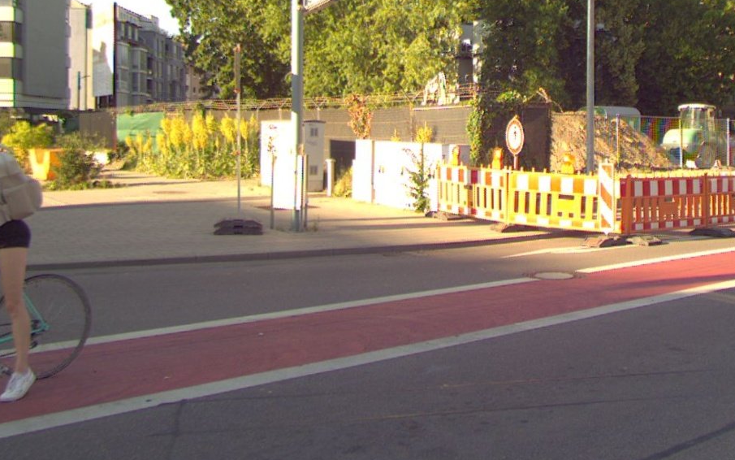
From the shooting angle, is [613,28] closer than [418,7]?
No

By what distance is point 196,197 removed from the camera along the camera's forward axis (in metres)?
18.7

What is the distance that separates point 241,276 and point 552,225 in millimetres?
6622

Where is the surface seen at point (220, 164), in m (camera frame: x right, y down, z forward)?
(-4.84, -2.11, 27.16)

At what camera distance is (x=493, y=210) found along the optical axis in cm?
1474

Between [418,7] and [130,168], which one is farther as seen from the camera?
[418,7]

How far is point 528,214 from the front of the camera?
14114 mm

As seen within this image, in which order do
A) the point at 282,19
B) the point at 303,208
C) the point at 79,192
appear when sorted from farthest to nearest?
the point at 282,19, the point at 79,192, the point at 303,208

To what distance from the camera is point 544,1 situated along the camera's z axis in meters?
49.0

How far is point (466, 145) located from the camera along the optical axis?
52.4 ft

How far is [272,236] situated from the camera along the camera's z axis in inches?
506

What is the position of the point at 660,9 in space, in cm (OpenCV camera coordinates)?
(2039, -1468, 5368)

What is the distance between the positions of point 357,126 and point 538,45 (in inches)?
1124

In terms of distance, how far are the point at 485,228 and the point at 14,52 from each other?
72745mm

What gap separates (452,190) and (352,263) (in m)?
5.46

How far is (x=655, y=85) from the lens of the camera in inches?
2171

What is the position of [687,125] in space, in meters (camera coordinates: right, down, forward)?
(13.28, -4.14, 32.41)

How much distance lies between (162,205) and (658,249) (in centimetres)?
1020

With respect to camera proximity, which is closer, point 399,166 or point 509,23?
point 399,166

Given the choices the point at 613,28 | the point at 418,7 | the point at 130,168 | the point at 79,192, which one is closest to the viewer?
the point at 79,192

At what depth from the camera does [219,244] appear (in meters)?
12.0

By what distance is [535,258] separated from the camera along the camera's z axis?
11010 mm

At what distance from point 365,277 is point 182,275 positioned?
2.17m
